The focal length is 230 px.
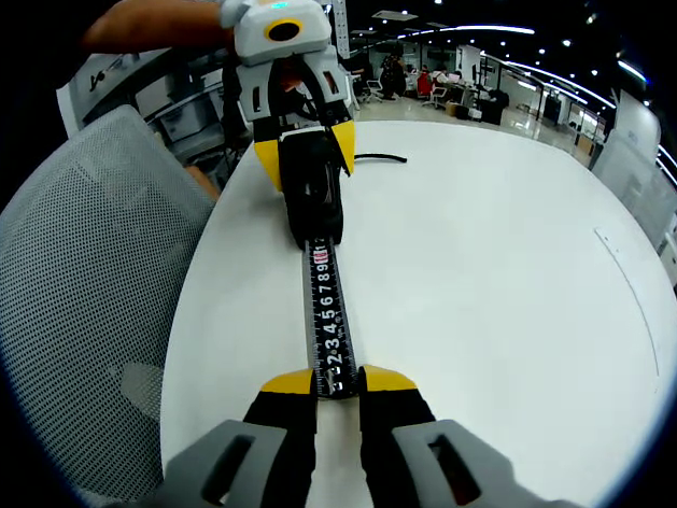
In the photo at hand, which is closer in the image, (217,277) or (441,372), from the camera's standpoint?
(441,372)

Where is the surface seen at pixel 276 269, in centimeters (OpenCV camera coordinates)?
(-5.1, 1.3, 18.2)

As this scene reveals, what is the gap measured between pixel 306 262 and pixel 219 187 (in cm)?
127.4

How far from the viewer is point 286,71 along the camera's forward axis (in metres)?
0.160

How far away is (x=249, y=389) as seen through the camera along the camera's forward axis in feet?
0.381

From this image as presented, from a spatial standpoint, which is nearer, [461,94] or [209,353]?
[209,353]

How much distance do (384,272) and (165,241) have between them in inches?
8.87

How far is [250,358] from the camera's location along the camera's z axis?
131 millimetres

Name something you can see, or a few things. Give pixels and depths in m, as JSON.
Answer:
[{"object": "case", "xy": [313, 194], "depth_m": 0.161}, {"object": "blade", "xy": [327, 308], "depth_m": 0.141}]

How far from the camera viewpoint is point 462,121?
337.6 cm

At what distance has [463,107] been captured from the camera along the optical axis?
3420mm

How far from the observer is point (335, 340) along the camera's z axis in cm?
12.6

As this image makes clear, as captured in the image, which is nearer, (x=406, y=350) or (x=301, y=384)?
(x=301, y=384)

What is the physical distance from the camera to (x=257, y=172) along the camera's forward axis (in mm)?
320

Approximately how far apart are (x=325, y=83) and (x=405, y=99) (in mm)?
5588

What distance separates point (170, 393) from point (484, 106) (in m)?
5.627

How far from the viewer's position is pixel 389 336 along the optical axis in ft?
0.448

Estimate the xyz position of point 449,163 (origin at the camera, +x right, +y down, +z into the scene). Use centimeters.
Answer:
(17.2, -14.4, 30.5)
